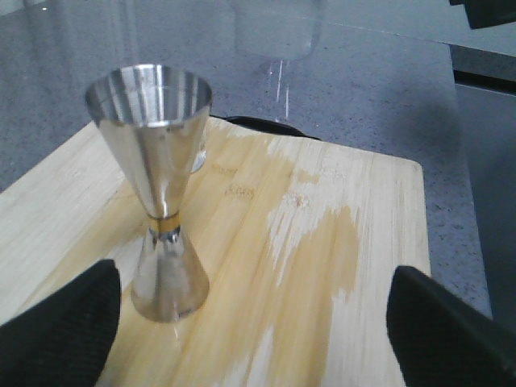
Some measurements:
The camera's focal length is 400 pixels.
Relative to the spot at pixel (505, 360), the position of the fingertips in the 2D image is higher.
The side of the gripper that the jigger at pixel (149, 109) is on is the left.
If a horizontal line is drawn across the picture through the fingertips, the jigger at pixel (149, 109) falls above it.
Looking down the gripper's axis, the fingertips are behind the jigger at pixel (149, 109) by 0.065m.
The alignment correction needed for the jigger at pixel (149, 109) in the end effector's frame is 0.043m to the left and 0.041m up.
